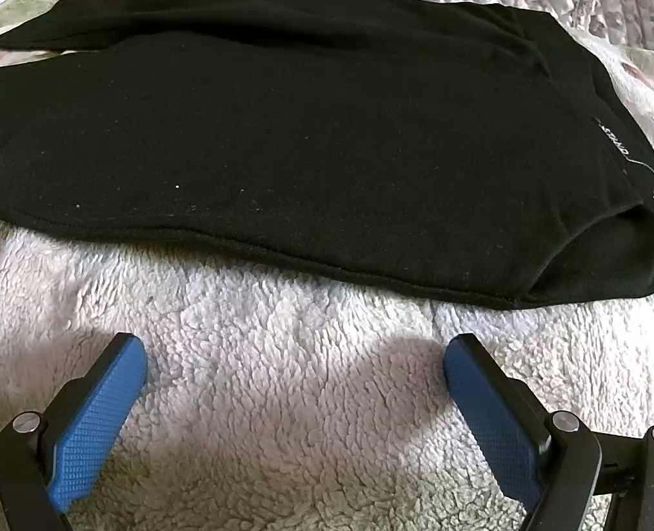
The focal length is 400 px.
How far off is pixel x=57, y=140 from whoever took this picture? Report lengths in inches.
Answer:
about 6.1in
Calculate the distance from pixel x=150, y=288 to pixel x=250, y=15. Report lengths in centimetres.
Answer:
about 21.3cm
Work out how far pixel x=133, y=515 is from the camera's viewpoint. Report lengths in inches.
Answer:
about 3.0in
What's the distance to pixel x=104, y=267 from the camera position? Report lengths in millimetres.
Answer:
about 122mm
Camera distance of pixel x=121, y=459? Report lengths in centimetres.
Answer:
about 8.6cm
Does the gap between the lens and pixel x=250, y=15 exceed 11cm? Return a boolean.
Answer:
true
